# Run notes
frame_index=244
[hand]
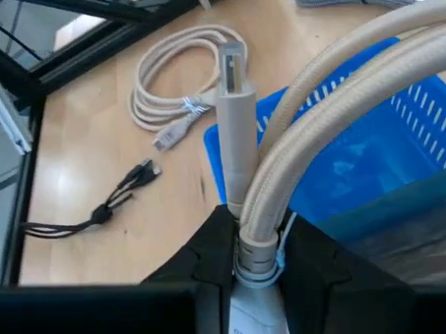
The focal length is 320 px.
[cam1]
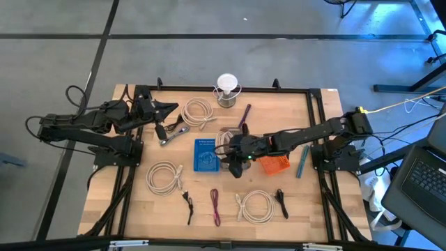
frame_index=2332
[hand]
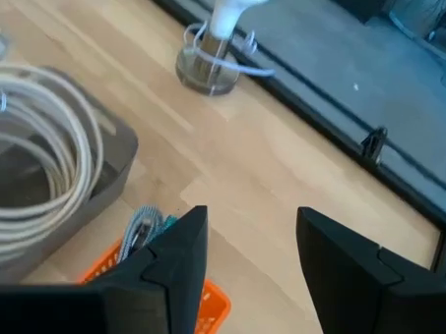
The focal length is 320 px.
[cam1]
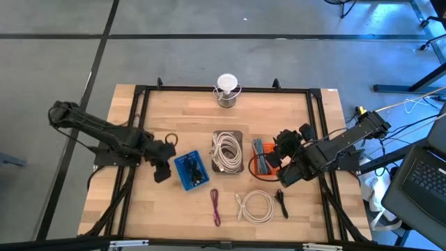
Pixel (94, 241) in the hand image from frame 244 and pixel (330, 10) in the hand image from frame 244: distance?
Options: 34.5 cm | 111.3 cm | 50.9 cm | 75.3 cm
34.5 cm
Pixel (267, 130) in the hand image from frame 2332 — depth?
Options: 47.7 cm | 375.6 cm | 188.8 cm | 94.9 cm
47.7 cm
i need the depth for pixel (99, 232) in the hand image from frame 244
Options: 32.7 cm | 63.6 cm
32.7 cm
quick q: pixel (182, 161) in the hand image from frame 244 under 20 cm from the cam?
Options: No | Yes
No
